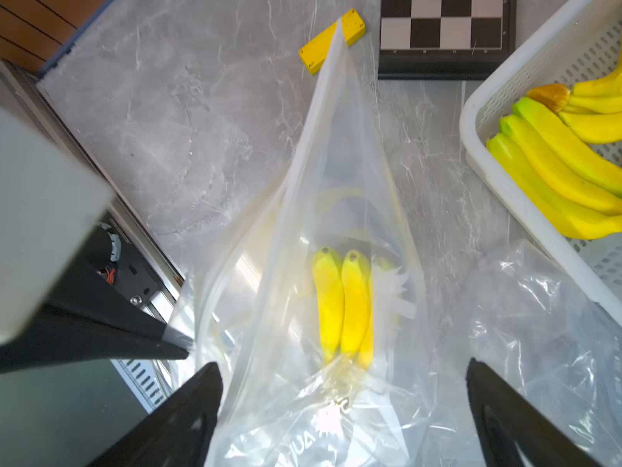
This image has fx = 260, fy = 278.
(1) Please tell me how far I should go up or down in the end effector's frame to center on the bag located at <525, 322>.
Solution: down by 0.162 m
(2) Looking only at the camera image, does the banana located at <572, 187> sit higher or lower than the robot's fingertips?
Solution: higher
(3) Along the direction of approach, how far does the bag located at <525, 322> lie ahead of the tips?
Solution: 0.189 m
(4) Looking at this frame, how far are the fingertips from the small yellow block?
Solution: 0.372 m
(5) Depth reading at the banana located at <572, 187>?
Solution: 0.295 m
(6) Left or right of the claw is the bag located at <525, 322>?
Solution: right
